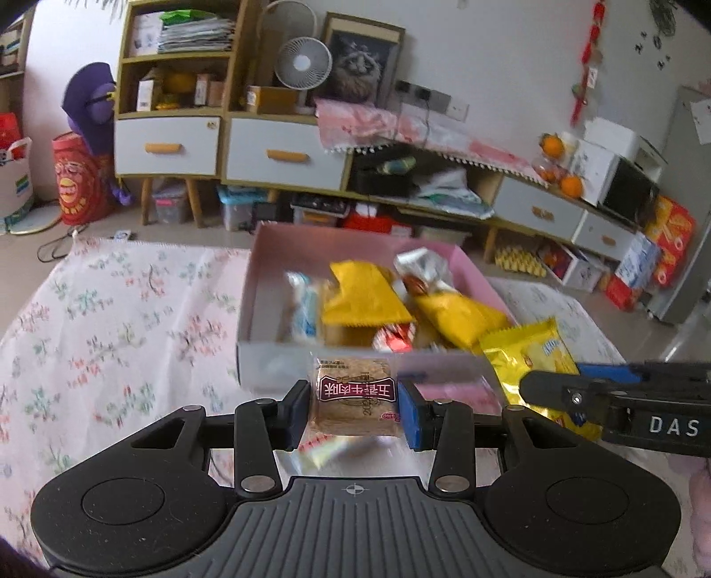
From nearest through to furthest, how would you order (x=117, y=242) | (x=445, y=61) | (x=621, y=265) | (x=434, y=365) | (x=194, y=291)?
(x=434, y=365)
(x=194, y=291)
(x=117, y=242)
(x=445, y=61)
(x=621, y=265)

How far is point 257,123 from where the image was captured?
2.670 ft

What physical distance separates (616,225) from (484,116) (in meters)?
0.80

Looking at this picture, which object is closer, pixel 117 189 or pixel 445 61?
pixel 117 189

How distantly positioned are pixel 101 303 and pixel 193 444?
27.9cm

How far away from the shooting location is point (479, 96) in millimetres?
1064

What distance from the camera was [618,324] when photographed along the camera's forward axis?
47.69 inches

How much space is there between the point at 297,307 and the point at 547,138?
55.36 inches

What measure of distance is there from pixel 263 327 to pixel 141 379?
0.12 meters

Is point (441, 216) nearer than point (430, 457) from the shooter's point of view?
No

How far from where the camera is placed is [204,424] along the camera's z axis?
0.288ft

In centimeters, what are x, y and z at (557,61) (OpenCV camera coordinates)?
(87.4, -107.2, 94.5)

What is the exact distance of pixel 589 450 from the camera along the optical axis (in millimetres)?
60

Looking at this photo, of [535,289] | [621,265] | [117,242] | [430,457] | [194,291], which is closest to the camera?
[430,457]

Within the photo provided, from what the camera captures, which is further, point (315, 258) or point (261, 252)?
point (315, 258)

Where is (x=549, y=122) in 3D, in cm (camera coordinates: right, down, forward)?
(85.2, -81.4, 111.9)

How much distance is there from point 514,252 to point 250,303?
1.36m

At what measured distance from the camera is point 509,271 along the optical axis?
1276 millimetres

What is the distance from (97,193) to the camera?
2.875 feet

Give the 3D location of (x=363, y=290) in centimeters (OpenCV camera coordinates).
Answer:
(0.6, -1.4, 27.8)

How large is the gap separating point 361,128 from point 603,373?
0.93 meters

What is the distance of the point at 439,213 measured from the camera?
3.498 feet

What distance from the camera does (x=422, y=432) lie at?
0.10 meters
